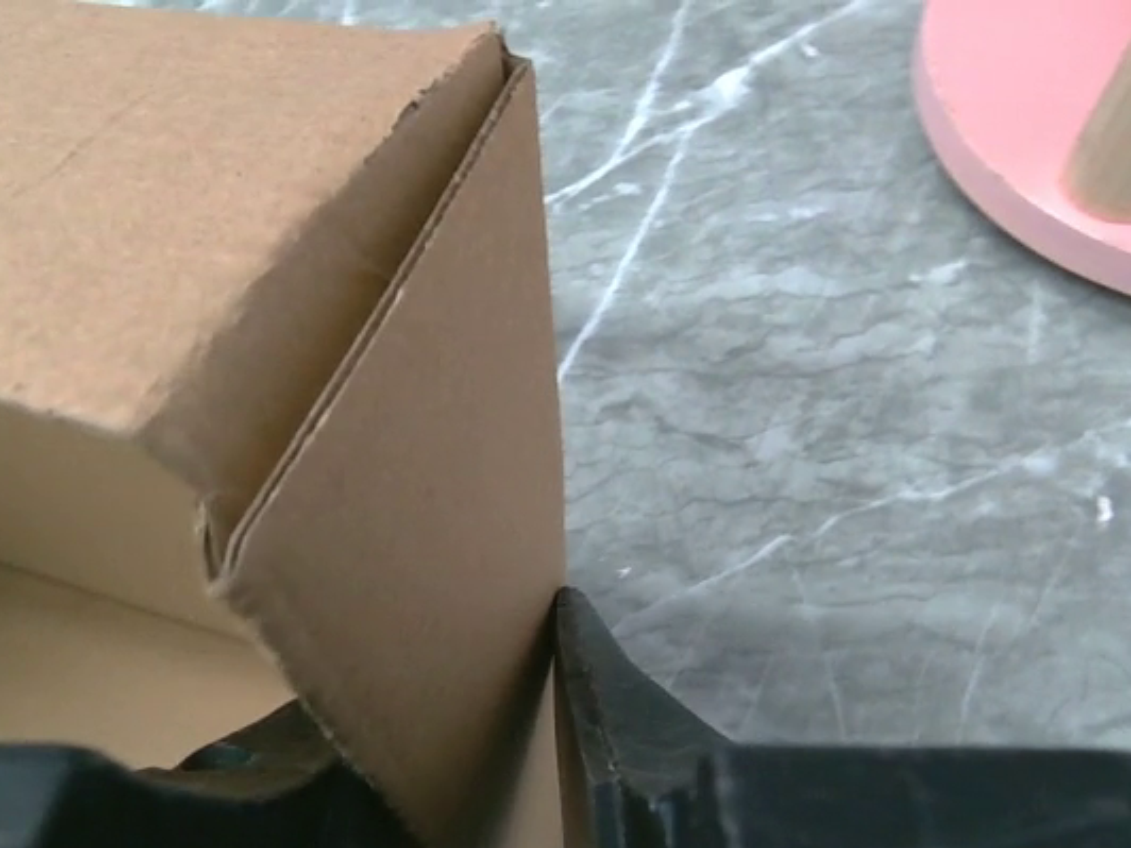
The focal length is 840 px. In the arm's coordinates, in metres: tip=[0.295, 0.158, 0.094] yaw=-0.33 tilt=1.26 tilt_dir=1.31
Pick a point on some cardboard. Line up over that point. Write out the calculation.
Cardboard: pixel (200, 430)
Going straight down, the gripper lands at: (504, 609)
Gap right in the picture: about 0.003 m
Gap up in the picture: about -0.013 m (measured in the arm's xy plane; from this camera angle, the point appears above the landing spot)
Picture right, in the arm's axes = (cos(yaw), sin(yaw)) = (cos(-0.33), sin(-0.33)) = (0.946, -0.324)
Picture up, in the arm's axes = (-sin(yaw), cos(yaw)) = (0.324, 0.946)
Move = gap right * picture right + gap up * picture up = 0.003 * (0.946, -0.324) + (-0.013) * (0.324, 0.946) = (-0.001, -0.013) m
New position = tip + move = (0.295, 0.158) + (-0.001, -0.013) = (0.294, 0.145) m
Distance to move = sqrt((-0.001)^2 + (-0.013)^2) = 0.013 m
Already lined up (within 0.02 m)? 0.013 < 0.02, so yes
